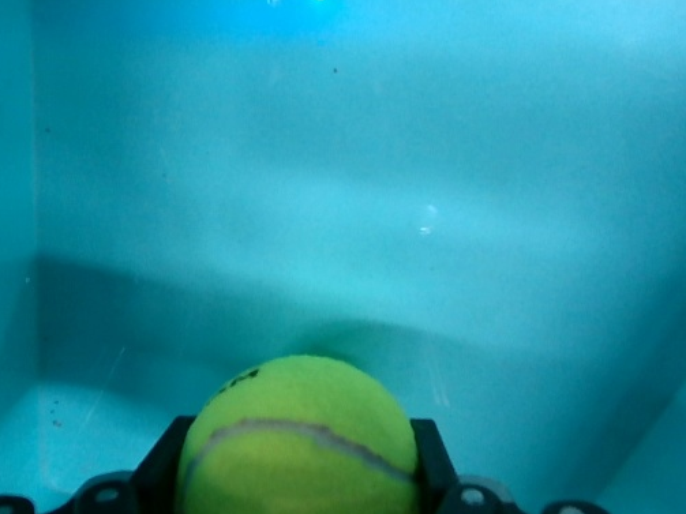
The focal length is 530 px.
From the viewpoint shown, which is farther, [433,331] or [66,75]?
[433,331]

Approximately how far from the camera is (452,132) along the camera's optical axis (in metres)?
0.140

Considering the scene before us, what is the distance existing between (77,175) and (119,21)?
4.4 cm

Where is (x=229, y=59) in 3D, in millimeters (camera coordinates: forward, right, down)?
(130, -28, -49)

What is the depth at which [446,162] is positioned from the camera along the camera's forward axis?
0.474 ft

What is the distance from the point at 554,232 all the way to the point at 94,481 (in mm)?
137

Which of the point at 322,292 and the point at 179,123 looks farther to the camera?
the point at 322,292

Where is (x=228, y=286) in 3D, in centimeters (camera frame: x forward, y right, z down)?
(16.3, -3.5, 0.9)

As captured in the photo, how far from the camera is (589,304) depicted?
16.8 centimetres

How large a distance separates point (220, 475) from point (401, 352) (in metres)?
0.074

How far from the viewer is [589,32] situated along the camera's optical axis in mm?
129

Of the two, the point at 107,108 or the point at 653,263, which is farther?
the point at 653,263

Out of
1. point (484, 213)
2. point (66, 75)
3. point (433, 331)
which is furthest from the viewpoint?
point (433, 331)

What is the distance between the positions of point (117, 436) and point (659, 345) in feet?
0.631

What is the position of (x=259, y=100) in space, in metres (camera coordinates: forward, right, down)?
(0.136, -0.021, -0.040)

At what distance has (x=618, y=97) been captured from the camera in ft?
0.448

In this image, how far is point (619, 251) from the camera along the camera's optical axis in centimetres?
15.9

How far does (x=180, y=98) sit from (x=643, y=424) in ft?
0.627

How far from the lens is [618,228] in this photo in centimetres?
15.5

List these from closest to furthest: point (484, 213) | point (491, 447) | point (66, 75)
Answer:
point (66, 75) < point (484, 213) < point (491, 447)

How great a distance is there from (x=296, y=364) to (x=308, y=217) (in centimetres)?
4.1

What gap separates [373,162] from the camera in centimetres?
14.4

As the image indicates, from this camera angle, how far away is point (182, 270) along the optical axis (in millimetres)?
159
